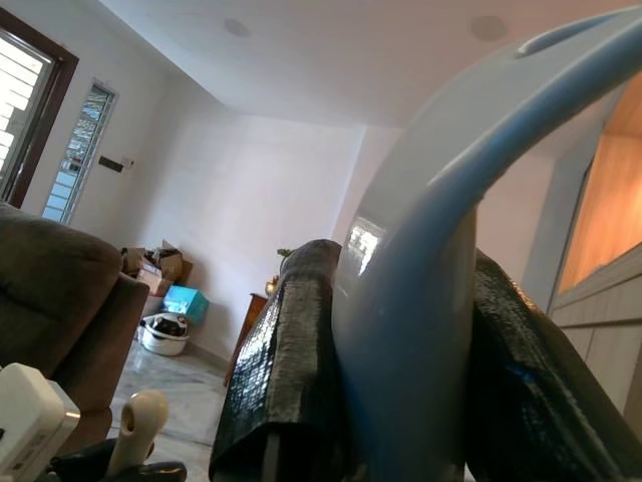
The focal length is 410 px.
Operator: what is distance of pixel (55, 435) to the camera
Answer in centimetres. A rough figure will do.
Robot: Around 18 cm
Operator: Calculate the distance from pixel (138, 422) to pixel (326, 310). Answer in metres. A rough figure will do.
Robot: Around 0.22 m
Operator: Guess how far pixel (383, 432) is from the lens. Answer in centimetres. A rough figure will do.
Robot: Around 6 cm
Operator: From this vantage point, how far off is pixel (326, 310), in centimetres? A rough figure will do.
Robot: Around 7 cm
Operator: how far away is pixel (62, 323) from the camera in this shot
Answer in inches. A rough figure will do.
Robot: Around 34 in
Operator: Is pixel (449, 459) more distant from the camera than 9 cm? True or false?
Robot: False
